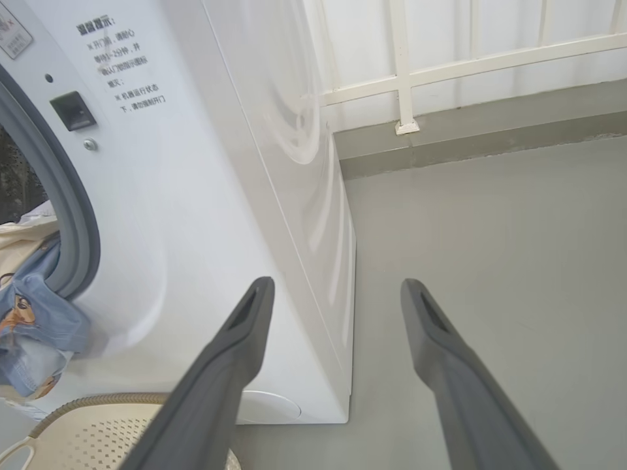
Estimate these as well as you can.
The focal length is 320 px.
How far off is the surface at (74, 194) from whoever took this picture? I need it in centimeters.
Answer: 24.9
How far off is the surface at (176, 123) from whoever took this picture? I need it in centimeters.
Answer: 18.5
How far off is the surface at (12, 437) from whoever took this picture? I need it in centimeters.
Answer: 56.5
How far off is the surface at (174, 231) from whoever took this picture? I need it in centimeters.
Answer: 23.6
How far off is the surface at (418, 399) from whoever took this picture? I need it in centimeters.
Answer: 43.4
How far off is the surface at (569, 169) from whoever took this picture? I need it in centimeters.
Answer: 75.6
